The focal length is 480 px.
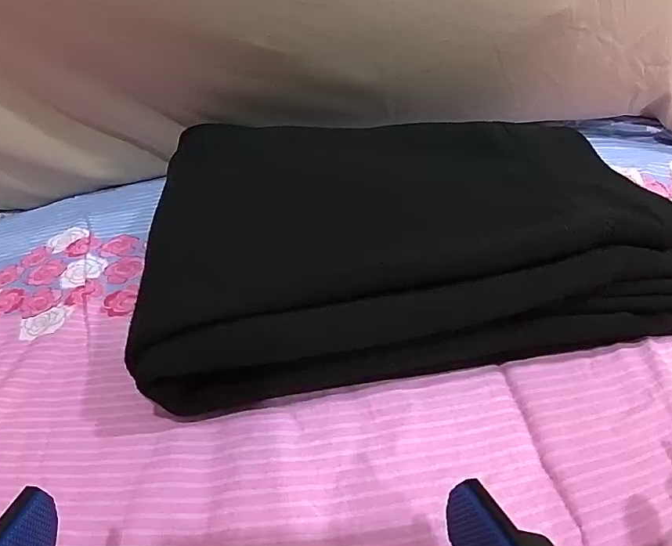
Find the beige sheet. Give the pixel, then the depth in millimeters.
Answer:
[174, 17], 277 millimeters

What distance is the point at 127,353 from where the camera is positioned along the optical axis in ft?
0.544

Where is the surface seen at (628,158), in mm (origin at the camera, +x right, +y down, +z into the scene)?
(302, -126, 419)

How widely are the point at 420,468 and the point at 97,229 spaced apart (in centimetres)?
29.6

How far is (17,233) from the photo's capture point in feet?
1.160

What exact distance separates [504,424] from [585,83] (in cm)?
35.1

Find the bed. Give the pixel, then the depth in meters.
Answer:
(252, 464), 0.163 meters

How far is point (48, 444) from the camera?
0.548ft

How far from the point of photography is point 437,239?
0.194 metres

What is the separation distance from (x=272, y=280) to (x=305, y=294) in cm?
1.3

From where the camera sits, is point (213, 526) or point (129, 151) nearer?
point (213, 526)

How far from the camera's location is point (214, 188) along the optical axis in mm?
240

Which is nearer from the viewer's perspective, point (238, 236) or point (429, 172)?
point (238, 236)

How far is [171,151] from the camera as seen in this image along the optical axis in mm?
387

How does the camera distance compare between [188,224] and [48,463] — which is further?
[188,224]

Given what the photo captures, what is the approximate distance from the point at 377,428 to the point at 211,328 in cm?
7.4

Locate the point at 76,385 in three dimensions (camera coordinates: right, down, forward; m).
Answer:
(-0.122, 0.051, 0.199)

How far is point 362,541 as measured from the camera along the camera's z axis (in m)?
0.136

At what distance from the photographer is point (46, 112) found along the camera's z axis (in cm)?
32.8
